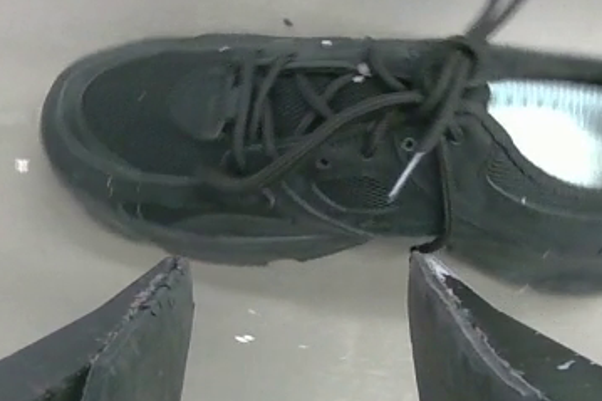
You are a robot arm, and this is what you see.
**How far away along the pointing direction is the shoe located at (249, 150) from the gripper fingertips?**
0.081 meters

**Left or right of the gripper: the shoe located at (249, 150)?**
left

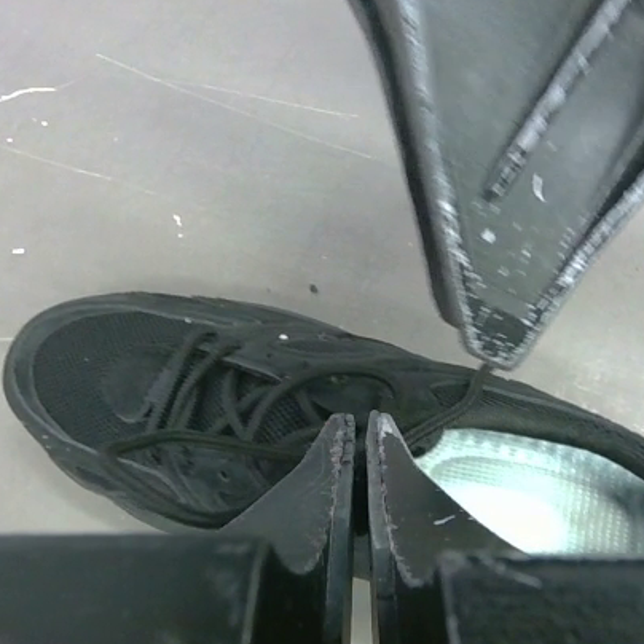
**How far away along the pointing direction is the shoe from the gripper fingertips?**
0.037 meters

**Left or right of the gripper: the shoe?**
left

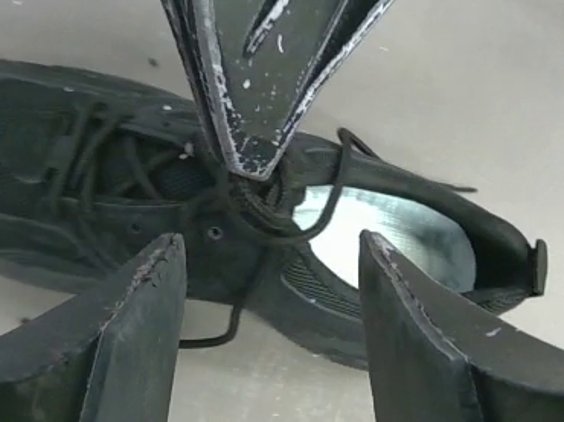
**How far away along the pointing direction is the shoe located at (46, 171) from the gripper fingertips?**
0.060 meters

**Left or right of the gripper: the shoe?**
left

